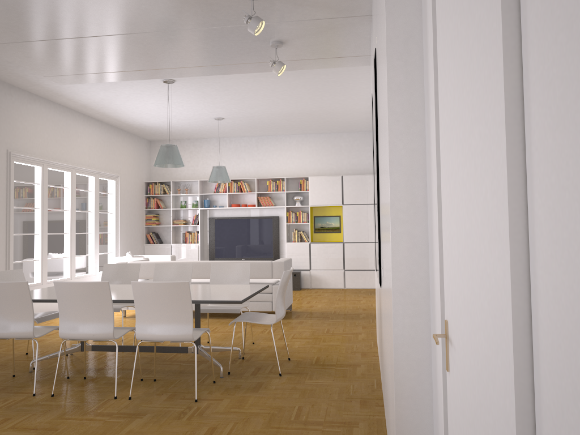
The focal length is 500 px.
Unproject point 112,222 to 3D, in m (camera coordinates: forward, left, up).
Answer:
(10.36, 3.65, -0.33)

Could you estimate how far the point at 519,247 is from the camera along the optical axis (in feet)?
2.83

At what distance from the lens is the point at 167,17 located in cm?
473

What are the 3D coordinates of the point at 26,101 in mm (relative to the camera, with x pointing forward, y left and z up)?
(7708, 4038, 1625)

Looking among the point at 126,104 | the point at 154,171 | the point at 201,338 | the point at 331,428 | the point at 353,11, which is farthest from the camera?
the point at 154,171

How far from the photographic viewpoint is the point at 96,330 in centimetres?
401

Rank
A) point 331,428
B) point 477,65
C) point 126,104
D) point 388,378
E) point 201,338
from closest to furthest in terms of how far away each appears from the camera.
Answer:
point 477,65 → point 388,378 → point 331,428 → point 201,338 → point 126,104

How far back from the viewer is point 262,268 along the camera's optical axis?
7.36m

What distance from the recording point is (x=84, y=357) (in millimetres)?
4480

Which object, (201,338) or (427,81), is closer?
(427,81)

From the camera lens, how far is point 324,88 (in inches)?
309

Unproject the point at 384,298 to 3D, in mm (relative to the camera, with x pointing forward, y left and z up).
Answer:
(3193, -600, -584)

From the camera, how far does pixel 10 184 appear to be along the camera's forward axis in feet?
23.8

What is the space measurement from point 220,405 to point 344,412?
3.06ft

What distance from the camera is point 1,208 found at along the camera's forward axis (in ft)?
23.4

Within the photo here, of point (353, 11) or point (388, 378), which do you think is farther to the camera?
point (353, 11)

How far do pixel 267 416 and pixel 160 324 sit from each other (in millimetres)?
1092

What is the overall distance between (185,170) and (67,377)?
7.87 meters

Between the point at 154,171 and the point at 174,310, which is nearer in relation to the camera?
the point at 174,310

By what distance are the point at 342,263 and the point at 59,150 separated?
6023mm

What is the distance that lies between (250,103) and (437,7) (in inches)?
284

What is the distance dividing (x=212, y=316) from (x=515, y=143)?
723 centimetres

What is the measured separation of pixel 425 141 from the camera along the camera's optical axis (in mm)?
2234
